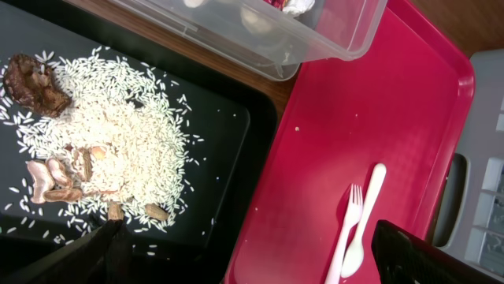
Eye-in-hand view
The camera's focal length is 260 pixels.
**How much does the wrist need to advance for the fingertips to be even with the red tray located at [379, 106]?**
25.0 centimetres

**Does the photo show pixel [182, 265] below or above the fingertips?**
below

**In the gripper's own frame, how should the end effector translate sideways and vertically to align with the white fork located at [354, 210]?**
right 13.1 centimetres, down 15.0 centimetres

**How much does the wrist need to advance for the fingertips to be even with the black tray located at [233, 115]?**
16.8 centimetres

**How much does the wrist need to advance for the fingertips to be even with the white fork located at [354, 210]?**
18.6 centimetres

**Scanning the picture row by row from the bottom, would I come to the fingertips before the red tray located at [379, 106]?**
yes

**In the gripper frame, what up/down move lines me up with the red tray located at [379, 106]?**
down 3.2 centimetres

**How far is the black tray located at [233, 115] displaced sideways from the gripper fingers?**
left 1.9 centimetres

